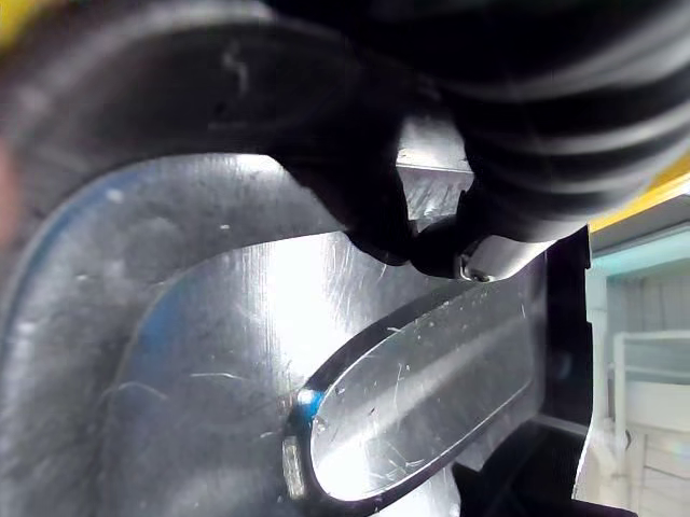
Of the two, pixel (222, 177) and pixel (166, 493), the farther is pixel (166, 493).
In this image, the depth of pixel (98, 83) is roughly 6 cm.
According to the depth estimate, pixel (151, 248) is 8 cm from the camera.
